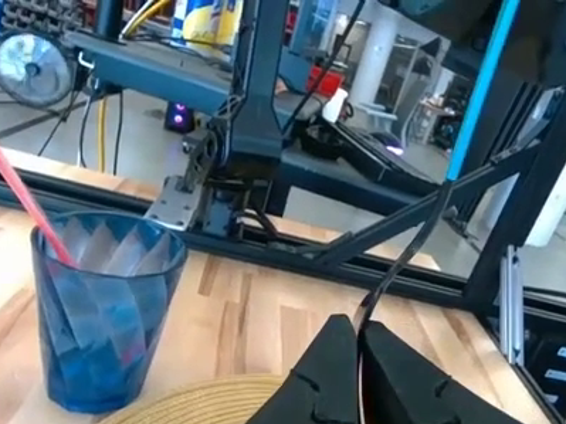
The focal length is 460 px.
- How much length does the tumbler have?
- Roughly 133mm.
